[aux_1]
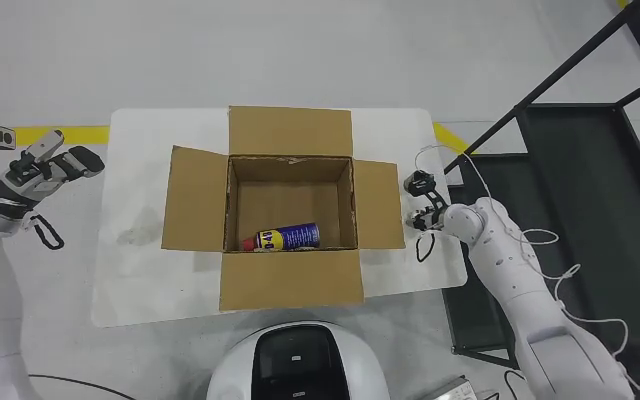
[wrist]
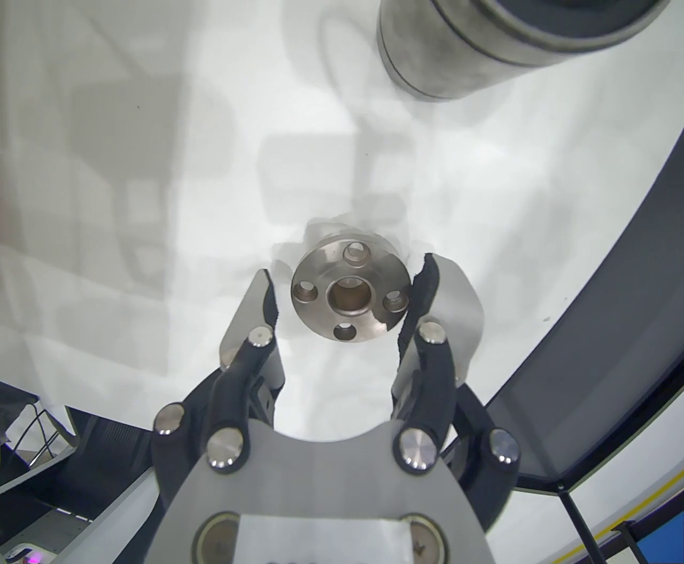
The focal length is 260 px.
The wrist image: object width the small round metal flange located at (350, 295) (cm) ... 5
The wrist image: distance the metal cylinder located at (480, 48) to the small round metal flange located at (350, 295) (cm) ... 9
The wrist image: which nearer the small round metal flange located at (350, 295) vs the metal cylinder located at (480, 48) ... metal cylinder
